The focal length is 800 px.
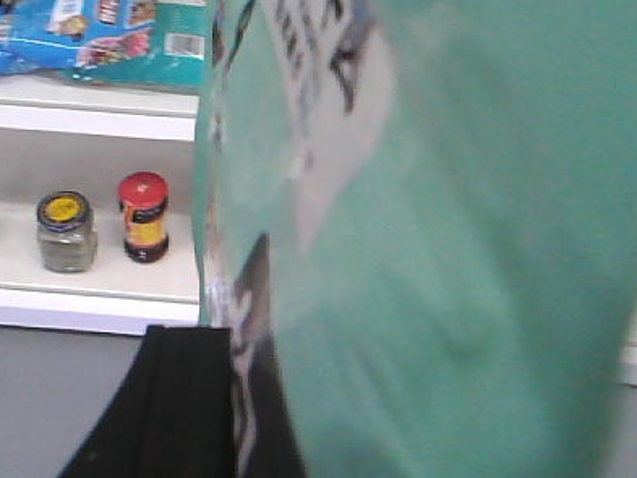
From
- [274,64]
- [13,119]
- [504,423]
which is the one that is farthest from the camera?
[13,119]

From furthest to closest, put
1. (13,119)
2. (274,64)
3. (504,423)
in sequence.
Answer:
(13,119), (274,64), (504,423)

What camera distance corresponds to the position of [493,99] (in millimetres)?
72

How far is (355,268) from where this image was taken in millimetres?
84

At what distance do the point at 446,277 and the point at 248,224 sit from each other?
3.4 cm

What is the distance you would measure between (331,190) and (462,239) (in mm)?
23

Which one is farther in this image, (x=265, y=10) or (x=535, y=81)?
(x=265, y=10)

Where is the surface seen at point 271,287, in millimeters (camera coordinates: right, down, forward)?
(-6, 6, 101)

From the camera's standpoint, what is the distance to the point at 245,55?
108mm

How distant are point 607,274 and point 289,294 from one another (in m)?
0.038

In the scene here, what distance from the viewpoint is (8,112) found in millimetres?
880

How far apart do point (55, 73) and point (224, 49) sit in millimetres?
838

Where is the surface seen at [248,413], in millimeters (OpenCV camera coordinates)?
(-8, 20, 96)

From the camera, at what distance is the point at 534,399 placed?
2.75 inches

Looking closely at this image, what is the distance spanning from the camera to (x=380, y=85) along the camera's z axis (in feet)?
0.271

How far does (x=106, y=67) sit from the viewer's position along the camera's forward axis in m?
0.856

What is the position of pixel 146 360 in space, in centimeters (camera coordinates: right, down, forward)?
(-2.3, 1.6, 10.7)

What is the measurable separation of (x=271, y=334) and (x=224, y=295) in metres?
0.018

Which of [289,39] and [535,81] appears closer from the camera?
[535,81]

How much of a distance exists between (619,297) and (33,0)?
0.934 meters

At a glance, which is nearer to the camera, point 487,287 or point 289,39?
point 487,287

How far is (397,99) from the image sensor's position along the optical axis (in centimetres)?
8.0

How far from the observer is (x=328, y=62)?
0.095 metres
